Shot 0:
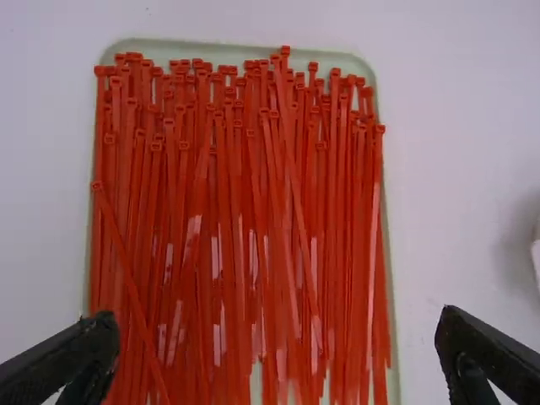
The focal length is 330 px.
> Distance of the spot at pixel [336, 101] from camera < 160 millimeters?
No
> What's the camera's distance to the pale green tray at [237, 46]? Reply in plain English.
The depth is 323 millimeters.
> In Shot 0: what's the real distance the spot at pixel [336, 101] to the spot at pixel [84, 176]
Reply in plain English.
Somewhere around 241 millimeters.
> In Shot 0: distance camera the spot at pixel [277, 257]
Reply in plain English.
Approximately 293 millimeters.
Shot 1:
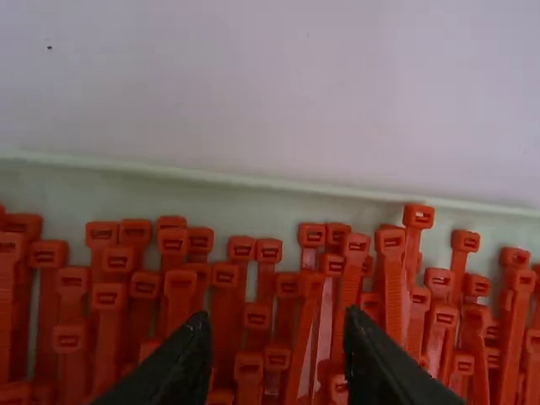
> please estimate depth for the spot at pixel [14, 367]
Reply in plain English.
Somewhere near 97 millimeters.
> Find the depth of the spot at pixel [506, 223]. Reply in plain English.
It's 139 millimeters away.
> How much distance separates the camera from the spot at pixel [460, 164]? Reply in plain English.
Somewhere near 141 millimeters.
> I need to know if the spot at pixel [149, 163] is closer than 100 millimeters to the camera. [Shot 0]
No
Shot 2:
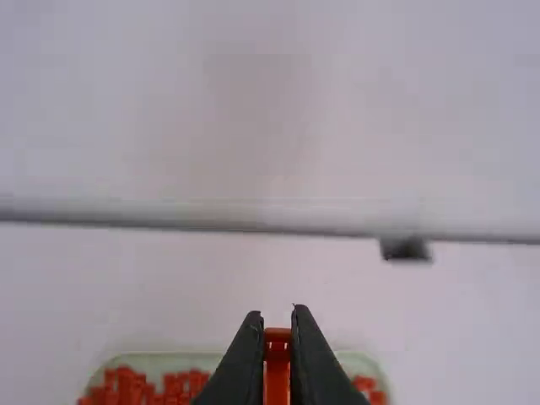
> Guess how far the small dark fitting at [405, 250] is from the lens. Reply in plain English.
It's 418 millimeters away.
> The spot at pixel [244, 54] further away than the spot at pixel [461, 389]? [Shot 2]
No
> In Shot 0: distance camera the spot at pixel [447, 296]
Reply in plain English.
319 millimeters.
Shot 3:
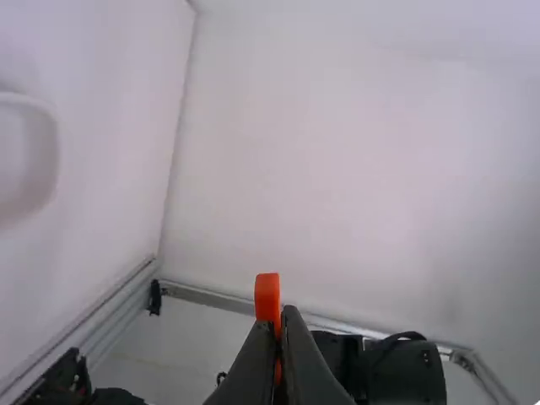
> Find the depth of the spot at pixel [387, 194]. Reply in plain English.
Close to 931 millimeters.
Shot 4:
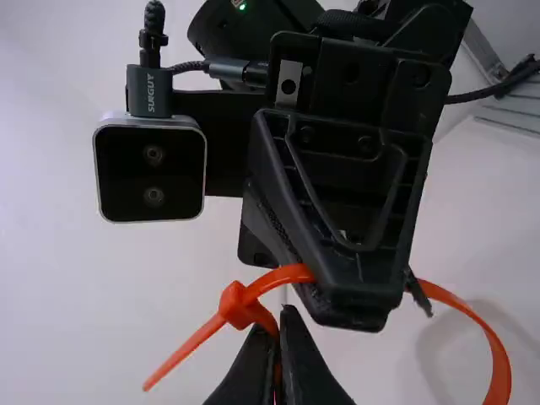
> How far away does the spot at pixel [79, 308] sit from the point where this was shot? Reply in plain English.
Depth: 482 millimeters.
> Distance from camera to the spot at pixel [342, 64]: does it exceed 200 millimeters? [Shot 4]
No
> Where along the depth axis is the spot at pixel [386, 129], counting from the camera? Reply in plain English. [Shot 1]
Around 135 millimeters.
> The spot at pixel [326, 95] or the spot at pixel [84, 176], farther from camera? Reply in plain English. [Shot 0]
The spot at pixel [326, 95] lies farther out.
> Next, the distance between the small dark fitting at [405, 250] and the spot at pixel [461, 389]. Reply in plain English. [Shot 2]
The distance is about 158 millimeters.
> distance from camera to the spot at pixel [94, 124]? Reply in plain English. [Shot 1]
Depth: 113 millimeters.
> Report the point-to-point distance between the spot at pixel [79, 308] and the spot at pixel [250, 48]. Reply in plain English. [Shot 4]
I get 471 millimeters.
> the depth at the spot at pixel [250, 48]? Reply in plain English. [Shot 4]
It's about 188 millimeters away.
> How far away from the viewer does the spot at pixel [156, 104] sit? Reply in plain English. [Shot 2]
About 261 millimeters from the camera.
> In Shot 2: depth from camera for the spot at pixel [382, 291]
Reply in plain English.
About 379 millimeters from the camera.
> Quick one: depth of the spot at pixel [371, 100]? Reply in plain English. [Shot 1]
The spot at pixel [371, 100] sits about 134 millimeters away.
